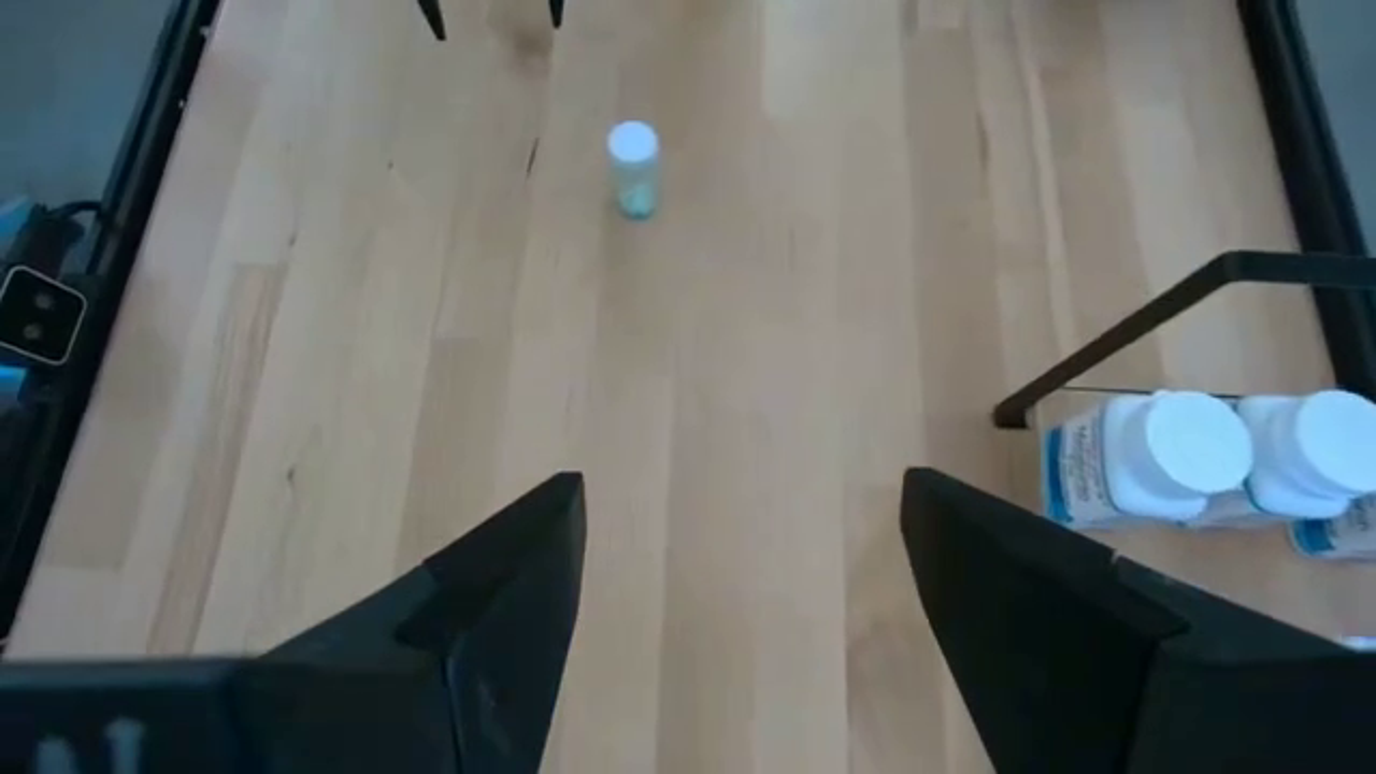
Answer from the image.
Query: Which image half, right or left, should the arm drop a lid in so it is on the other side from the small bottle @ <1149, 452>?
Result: Left.
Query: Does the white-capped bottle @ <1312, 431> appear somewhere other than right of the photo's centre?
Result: No.
